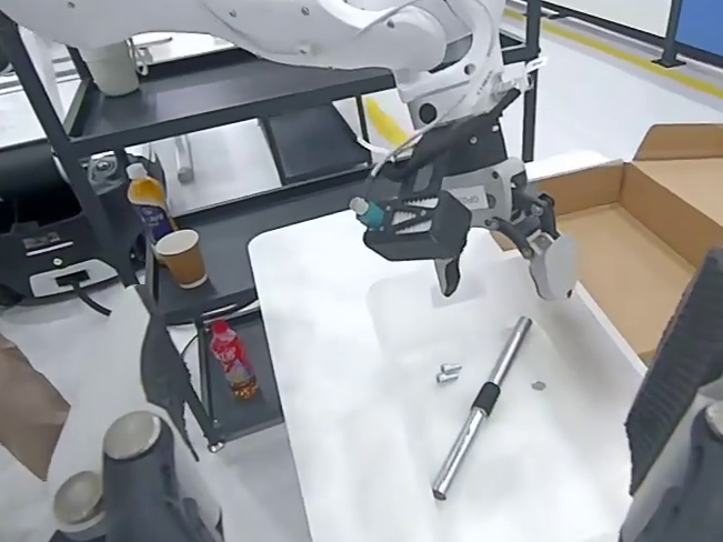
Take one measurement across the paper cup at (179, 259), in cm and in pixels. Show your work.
Actual span: about 12.1 cm
Endpoints: (173, 231), (187, 289)
Span in pixels = sqrt((187 - 173)^2 + (289 - 231)^2) = 60 px
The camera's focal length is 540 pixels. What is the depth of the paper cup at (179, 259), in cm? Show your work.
Depth = focal length * actual span / span in pixels = 540 * 12.1 / 60 = 108.9 cm
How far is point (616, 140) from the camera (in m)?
2.26
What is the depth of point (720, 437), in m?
0.07
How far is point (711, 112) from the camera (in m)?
2.47
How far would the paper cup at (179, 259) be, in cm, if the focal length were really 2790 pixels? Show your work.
Depth = focal length * actual span / span in pixels = 2790 * 12.1 / 60 = 562.6 cm
